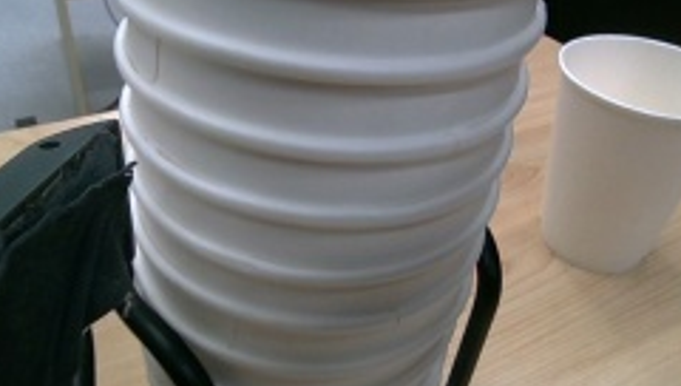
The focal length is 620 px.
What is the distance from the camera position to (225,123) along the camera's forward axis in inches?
4.02

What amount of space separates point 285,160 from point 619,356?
25.5 centimetres

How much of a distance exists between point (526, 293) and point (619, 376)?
0.194 feet

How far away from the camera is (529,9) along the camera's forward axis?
10.7 centimetres

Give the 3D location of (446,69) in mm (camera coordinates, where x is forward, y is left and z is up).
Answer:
(96, -17, 20)

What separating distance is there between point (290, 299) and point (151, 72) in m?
0.051

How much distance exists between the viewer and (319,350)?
0.429 feet

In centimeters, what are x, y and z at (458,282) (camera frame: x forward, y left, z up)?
(14.0, -2.6, -2.0)

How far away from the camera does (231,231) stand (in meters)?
0.116

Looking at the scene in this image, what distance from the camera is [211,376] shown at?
141 mm

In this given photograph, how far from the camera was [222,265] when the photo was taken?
4.69 inches

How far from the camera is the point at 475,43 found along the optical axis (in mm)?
98

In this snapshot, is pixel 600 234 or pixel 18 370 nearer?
pixel 18 370

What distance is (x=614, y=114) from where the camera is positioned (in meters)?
0.278

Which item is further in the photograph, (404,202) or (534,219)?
(534,219)

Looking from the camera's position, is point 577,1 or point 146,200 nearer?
point 146,200
